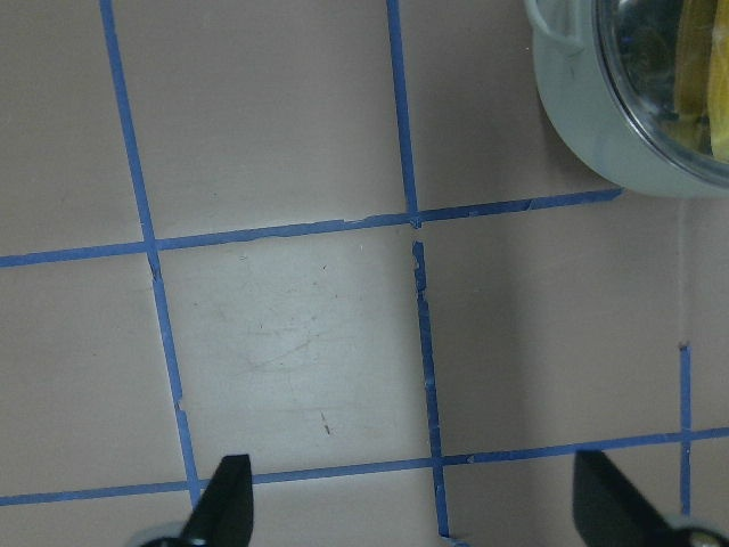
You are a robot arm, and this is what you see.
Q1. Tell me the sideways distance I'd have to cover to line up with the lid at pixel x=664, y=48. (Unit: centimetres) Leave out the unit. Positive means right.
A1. 21.4

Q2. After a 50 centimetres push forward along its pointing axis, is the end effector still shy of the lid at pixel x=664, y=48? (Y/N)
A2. N

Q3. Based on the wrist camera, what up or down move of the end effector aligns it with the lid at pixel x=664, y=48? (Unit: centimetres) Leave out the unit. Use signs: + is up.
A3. 20.4

